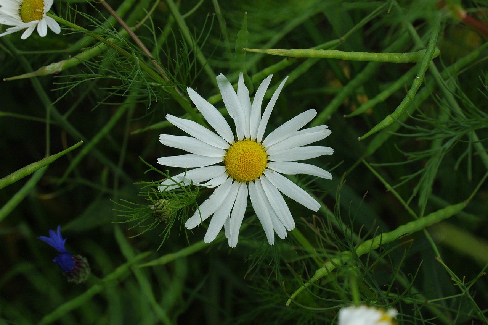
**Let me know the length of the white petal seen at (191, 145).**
19 mm

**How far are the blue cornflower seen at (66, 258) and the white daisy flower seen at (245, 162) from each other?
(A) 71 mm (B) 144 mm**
(A)

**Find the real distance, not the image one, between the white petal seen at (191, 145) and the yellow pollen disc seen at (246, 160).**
15 mm

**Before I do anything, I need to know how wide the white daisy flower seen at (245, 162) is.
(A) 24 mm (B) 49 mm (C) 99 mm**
(B)

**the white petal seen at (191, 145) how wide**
4 mm

